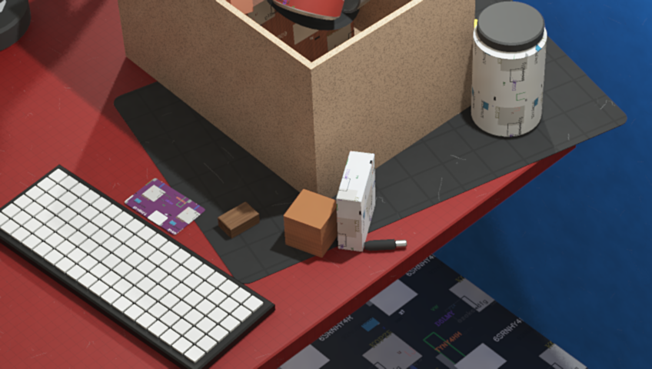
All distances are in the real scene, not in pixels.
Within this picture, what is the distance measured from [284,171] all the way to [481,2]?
418mm

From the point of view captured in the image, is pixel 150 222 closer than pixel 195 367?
No

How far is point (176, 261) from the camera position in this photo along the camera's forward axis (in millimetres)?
2119

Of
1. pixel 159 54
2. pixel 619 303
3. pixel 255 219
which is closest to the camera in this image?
pixel 255 219

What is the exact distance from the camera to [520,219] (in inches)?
118.17

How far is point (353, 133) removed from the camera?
216.0cm

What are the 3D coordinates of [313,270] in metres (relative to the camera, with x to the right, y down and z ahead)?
(-0.015, 0.099, 2.121)

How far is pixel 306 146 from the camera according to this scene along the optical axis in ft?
7.011

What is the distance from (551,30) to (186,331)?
89.0cm

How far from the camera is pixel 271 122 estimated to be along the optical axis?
2.174 meters

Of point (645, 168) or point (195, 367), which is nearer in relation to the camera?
point (195, 367)

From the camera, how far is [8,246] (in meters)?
2.154

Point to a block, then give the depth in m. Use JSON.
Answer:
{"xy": [238, 220], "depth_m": 2.157}

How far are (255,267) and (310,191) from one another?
0.358 feet

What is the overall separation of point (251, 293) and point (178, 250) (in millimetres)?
109

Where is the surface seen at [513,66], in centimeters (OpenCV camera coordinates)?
(22.4, -14.0, 217.6)

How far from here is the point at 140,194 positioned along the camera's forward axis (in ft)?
7.269

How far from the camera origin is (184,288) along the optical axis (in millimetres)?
2085
